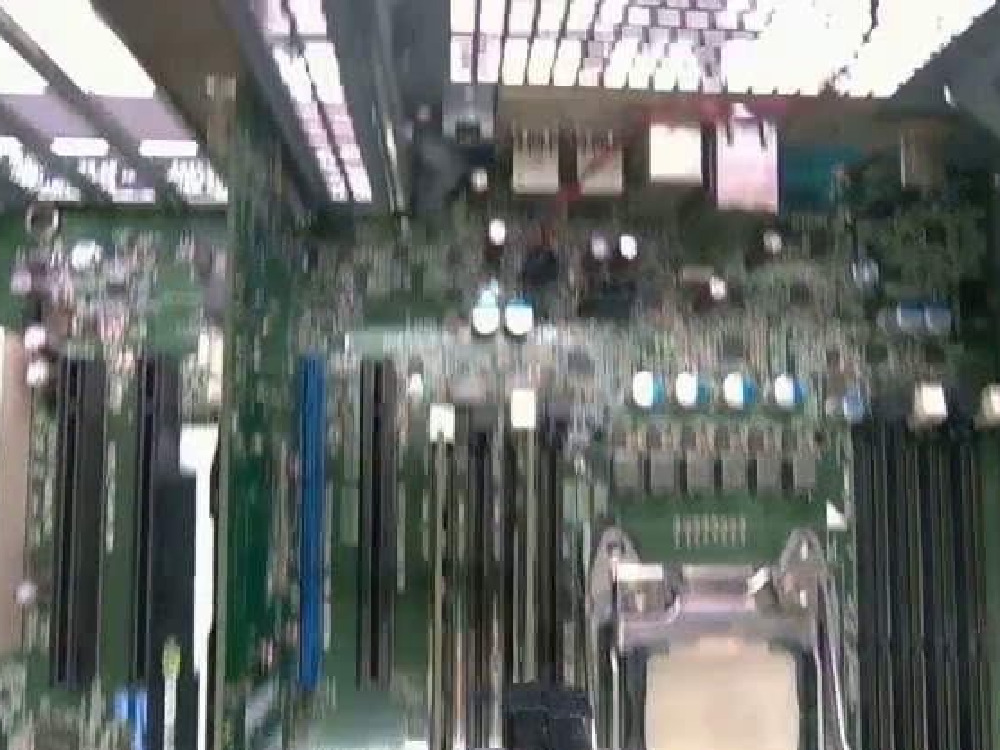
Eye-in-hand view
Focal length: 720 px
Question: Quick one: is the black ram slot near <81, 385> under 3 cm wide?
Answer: Yes.

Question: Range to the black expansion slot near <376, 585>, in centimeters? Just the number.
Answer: 20.0

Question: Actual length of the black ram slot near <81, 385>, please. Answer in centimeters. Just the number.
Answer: 8.8

